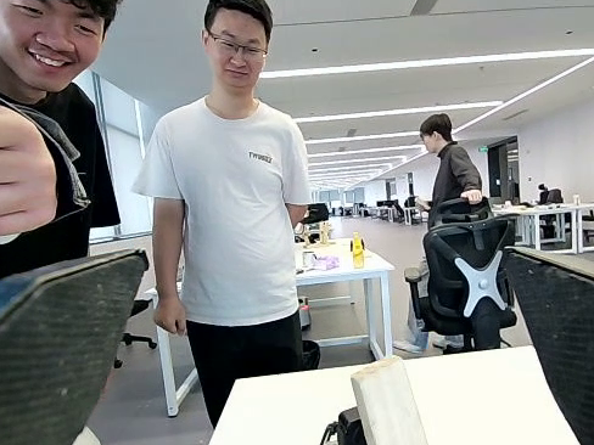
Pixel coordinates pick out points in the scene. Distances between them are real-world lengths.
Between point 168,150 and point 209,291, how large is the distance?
40.5cm

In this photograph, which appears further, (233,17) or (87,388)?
(233,17)

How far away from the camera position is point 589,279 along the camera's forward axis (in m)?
0.063

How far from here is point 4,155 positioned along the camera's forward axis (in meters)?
0.218

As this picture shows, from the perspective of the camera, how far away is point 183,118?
3.396 ft

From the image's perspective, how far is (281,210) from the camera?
42.70 inches

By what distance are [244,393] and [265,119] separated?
0.709 meters

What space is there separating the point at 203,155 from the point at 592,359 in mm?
1017

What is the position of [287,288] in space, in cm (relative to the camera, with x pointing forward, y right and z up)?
(110.1, -2.6, -20.0)

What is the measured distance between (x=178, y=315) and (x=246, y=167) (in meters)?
0.449

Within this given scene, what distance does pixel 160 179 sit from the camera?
40.73 inches

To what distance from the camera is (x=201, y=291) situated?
1065 mm

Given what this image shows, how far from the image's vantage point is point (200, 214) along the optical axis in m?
1.031

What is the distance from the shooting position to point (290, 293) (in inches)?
43.71

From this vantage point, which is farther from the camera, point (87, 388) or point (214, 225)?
point (214, 225)

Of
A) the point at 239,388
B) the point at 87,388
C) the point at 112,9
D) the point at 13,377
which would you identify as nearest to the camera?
the point at 13,377

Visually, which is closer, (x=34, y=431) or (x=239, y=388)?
(x=34, y=431)

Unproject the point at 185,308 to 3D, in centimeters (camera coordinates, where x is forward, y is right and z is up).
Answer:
(108.8, -32.4, -25.2)

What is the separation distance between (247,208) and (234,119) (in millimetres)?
242

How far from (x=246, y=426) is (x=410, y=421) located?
53.7 cm

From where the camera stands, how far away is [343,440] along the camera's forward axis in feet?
0.885

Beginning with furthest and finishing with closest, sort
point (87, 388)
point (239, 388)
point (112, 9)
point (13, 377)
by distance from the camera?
point (239, 388)
point (112, 9)
point (87, 388)
point (13, 377)

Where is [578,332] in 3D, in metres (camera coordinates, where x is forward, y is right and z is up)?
(0.066, 0.053, -0.021)
